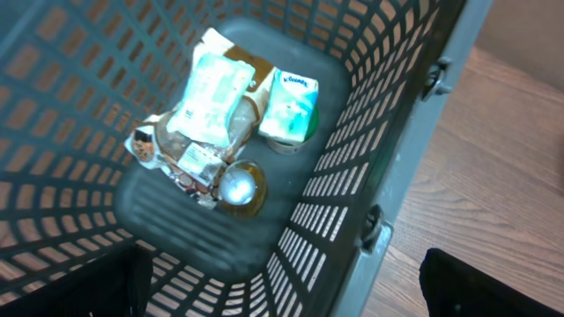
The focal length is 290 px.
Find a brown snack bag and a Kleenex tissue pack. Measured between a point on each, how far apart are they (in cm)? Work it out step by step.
Brown snack bag: at (172, 154), depth ≈ 37.3 cm
Kleenex tissue pack: at (291, 105), depth ≈ 31.2 cm
Gap in the image plane ≈ 16.2 cm
Depth gap = 37.3 - 31.2 = 6.1 cm
Distance = sqrt(gap in the image plane^2 + depth gap^2) = sqrt(16.2^2 + 6.1^2) = 17.3 cm
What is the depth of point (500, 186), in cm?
45.9
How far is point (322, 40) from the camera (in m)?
0.410
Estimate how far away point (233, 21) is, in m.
0.436
